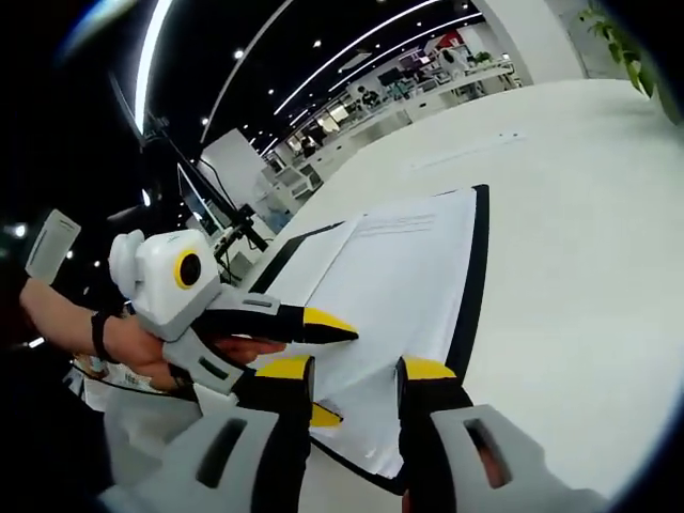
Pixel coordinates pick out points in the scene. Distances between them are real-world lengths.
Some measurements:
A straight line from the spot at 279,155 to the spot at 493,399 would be 5898 mm long.
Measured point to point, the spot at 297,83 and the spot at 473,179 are 5659 mm apart.
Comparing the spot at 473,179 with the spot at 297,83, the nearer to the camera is the spot at 473,179.
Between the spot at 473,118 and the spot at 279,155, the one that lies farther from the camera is the spot at 279,155.
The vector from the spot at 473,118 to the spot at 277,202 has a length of 3940 mm.
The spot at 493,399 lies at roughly 95 mm from the camera.
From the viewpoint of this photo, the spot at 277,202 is 3946 mm away.
